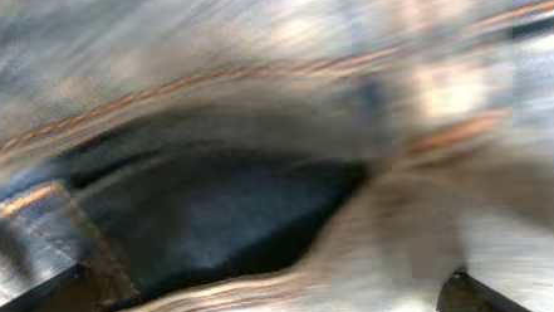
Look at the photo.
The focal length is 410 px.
Point [437, 131] lies at roughly 3.4 inches from the camera.
In camera coordinates, point [4, 30] has a depth of 2.9 inches.
From the viewpoint of this photo, point [166, 234] is 3.7 inches away.
